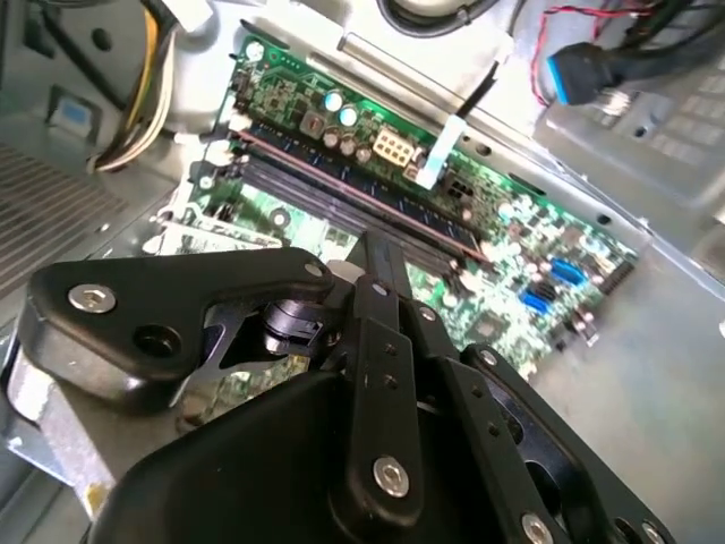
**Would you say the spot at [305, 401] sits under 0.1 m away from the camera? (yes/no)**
yes

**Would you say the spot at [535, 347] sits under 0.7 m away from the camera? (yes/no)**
yes

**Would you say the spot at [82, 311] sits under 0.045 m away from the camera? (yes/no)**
no

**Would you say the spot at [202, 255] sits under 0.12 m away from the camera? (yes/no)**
yes

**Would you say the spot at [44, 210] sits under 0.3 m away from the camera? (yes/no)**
yes

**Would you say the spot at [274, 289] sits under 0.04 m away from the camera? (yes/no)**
no

